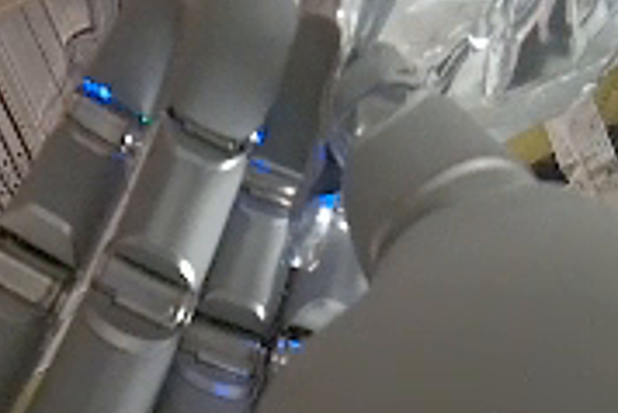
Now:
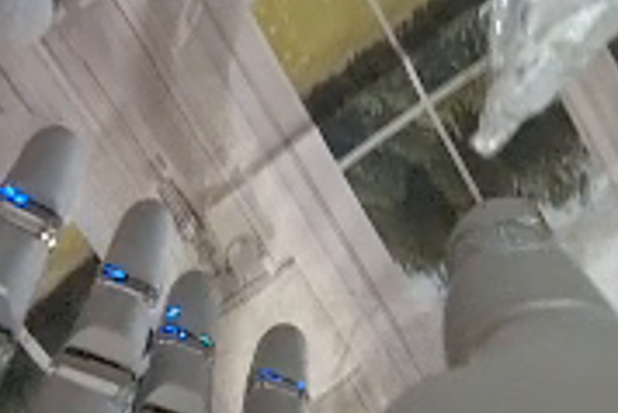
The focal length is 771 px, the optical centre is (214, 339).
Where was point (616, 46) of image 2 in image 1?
out of view
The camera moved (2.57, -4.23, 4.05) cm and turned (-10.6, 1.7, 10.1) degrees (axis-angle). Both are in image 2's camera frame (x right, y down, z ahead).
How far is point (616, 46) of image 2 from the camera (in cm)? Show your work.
Match in image 1: out of view, so can't triangulate
Depth ~ 52.4 cm
